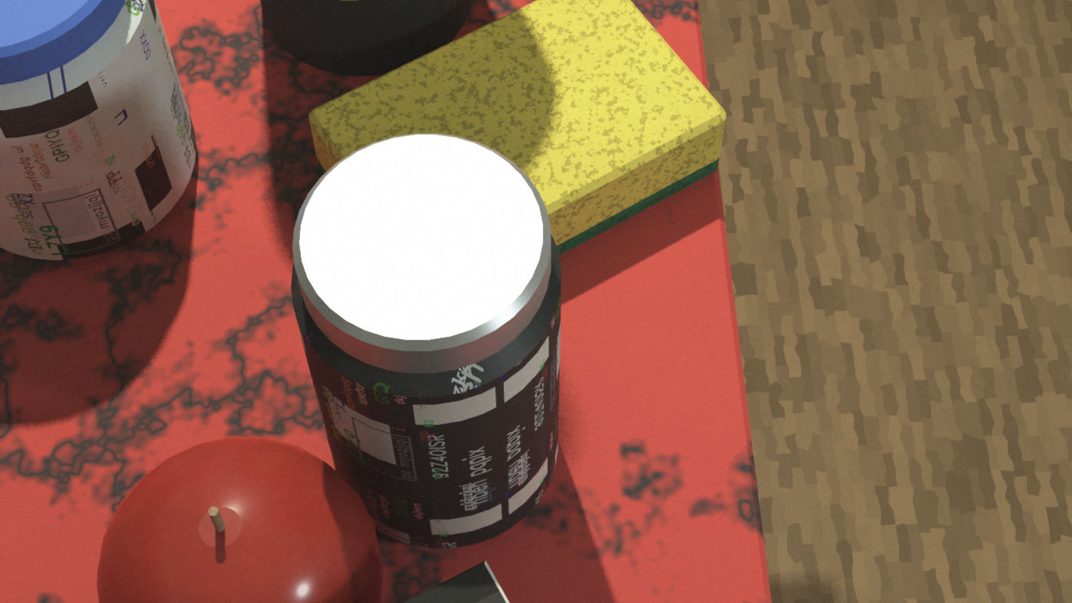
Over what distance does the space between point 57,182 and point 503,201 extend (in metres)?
0.165

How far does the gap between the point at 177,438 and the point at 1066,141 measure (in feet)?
4.064

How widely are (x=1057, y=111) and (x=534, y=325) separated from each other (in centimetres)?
129.4

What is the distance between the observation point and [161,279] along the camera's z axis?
0.530m

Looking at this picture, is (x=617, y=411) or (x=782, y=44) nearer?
(x=617, y=411)

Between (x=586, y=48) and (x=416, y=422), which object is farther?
(x=586, y=48)

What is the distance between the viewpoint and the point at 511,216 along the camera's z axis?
39.5 cm

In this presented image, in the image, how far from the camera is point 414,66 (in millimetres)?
534

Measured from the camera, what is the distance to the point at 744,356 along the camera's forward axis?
1.444 m

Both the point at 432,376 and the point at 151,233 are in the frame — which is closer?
the point at 432,376

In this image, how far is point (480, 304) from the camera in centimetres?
38.3

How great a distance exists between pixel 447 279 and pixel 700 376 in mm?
147

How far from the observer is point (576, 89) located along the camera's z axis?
529 mm

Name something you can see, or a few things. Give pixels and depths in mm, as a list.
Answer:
- sponge (551, 110): 525 mm

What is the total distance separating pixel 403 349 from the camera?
0.379m

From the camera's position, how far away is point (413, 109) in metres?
0.526

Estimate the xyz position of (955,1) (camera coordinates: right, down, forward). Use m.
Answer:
(0.420, -0.301, 1.647)

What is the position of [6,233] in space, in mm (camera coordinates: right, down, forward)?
(-167, -21, 517)
